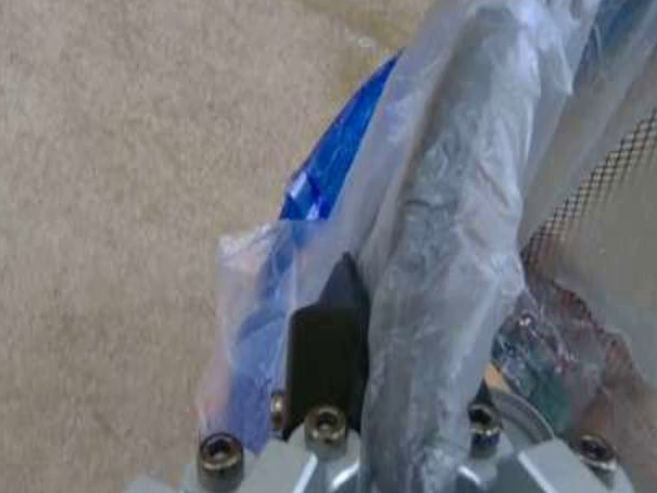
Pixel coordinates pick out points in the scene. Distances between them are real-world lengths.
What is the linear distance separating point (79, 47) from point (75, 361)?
0.853 feet

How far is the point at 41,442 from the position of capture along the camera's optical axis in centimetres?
39.9

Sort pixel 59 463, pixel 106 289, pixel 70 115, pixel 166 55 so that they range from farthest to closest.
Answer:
pixel 166 55 → pixel 70 115 → pixel 106 289 → pixel 59 463

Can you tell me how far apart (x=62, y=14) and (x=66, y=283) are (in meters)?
0.238

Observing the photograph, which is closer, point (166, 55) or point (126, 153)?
point (126, 153)

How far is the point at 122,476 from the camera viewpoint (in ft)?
1.331

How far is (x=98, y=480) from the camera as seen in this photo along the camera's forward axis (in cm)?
39.9

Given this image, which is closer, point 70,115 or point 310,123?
point 70,115

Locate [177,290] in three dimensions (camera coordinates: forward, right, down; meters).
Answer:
(0.480, -0.137, 0.030)

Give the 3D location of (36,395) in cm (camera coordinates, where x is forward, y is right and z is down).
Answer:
(41.1, -23.1, 8.8)

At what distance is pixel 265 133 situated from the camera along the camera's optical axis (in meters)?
0.580

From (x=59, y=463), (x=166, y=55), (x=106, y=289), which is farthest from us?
(x=166, y=55)

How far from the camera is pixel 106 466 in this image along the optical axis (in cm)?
40.5

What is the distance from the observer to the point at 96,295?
0.457m

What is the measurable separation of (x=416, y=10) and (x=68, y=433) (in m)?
0.574

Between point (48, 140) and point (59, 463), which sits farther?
point (48, 140)

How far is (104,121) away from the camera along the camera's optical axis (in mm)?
527

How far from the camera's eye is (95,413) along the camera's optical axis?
0.418 metres

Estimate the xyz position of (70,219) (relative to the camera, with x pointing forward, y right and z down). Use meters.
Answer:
(0.477, -0.232, -0.018)

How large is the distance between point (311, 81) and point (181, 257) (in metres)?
0.233

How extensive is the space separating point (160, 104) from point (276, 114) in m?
0.123

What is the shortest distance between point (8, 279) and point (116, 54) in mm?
215

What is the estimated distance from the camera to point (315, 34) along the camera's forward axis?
2.169 ft
